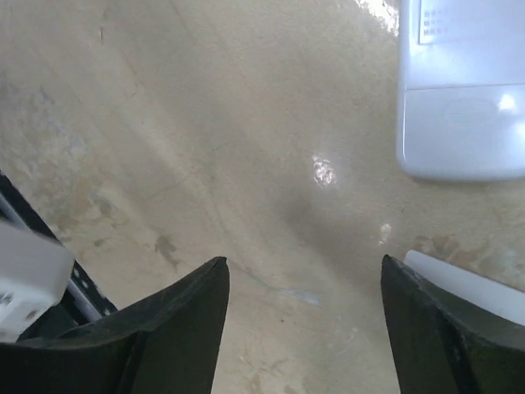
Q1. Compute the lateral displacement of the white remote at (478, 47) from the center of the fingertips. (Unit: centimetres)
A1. 6.3 cm right

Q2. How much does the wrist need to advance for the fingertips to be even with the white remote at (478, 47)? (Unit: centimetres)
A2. about 5.0 cm

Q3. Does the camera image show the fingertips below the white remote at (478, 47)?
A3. yes

